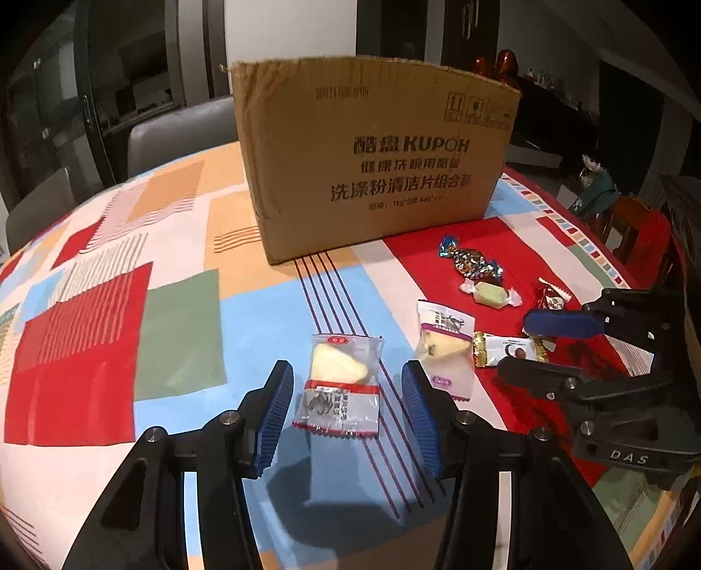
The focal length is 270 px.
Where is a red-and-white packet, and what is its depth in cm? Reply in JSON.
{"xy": [339, 400], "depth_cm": 13.4}
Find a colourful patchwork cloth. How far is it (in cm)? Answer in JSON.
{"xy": [147, 311], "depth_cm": 17.6}
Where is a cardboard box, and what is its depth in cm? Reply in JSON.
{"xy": [356, 149], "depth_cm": 15.7}
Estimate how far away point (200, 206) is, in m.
0.28
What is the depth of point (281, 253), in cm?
20.1
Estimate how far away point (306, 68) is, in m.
0.10
